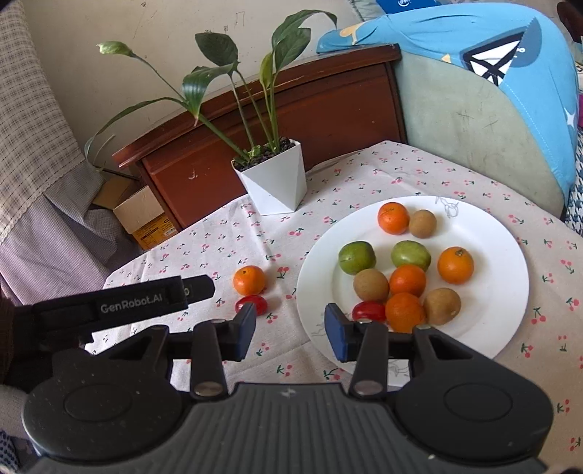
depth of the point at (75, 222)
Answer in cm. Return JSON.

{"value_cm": 42.9}

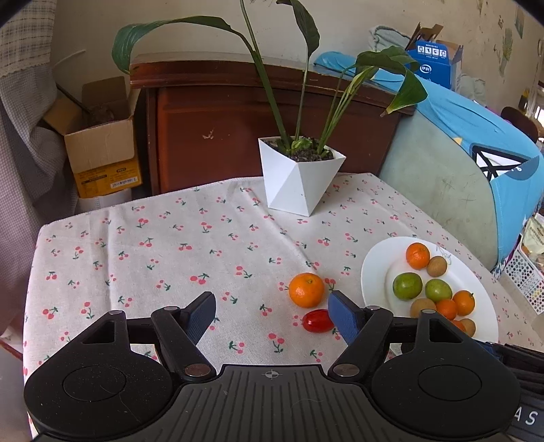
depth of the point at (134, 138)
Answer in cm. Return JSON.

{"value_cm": 35.7}

